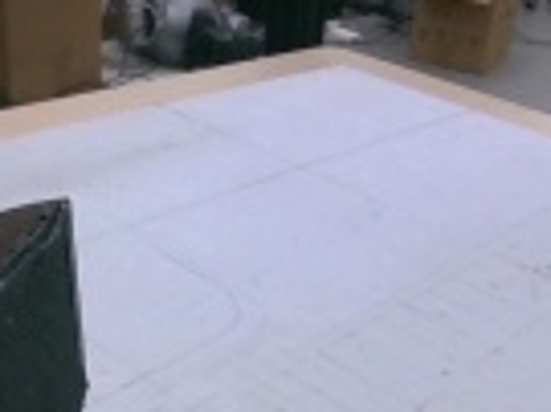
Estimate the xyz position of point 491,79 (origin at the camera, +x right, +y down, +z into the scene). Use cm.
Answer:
(74.6, -43.5, 301.9)

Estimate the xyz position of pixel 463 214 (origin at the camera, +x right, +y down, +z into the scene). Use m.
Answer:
(0.105, 0.005, 0.490)

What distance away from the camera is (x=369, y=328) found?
37.6 centimetres

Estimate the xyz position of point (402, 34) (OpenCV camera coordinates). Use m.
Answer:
(0.504, -0.677, 3.490)

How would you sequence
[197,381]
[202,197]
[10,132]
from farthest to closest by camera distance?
[10,132], [202,197], [197,381]

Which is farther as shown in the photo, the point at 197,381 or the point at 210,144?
the point at 210,144

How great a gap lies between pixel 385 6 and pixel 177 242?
11.503ft

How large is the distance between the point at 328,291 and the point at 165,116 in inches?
9.03

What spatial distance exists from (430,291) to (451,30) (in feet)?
9.114

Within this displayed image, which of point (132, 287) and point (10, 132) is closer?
point (132, 287)

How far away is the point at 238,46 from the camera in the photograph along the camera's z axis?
2584mm

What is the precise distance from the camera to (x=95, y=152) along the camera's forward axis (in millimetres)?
523

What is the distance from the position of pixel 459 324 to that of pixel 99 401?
158mm

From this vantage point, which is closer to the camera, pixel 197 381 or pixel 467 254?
pixel 197 381

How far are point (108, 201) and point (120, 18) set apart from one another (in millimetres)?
2263

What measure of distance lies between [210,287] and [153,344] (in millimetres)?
50

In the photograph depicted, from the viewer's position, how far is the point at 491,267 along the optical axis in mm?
436

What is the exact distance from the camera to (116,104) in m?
0.603

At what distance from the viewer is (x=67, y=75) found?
2.395 meters

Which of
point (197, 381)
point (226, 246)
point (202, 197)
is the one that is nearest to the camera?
point (197, 381)

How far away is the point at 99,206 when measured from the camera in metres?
0.458

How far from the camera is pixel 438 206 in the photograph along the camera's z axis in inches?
19.48

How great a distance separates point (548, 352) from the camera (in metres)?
0.370
